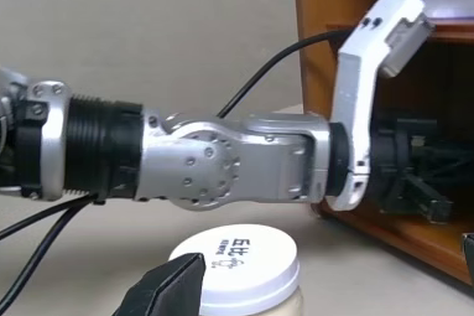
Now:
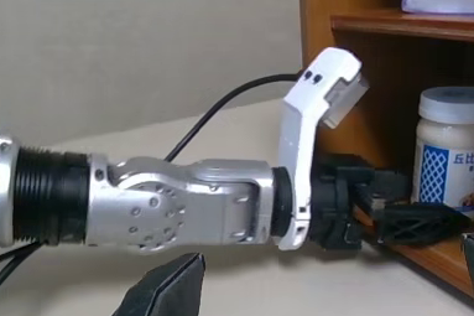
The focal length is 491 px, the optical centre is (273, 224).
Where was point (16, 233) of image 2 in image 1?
moved
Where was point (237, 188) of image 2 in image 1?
moved
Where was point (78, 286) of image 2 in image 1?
[88, 296]
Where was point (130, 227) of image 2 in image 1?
moved
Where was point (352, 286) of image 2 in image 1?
[359, 286]
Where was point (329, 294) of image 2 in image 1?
[338, 294]
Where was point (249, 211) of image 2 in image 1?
moved
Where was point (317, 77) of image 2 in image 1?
moved
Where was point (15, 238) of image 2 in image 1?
moved
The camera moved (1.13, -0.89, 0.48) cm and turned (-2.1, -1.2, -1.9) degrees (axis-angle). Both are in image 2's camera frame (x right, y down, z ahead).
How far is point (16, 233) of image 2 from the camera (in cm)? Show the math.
In image 1: it moved, so can't triangulate
Depth by eye ≈ 25.4 cm
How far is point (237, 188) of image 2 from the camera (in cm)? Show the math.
In image 1: it moved, so can't triangulate
Depth by eye ≈ 28.2 cm
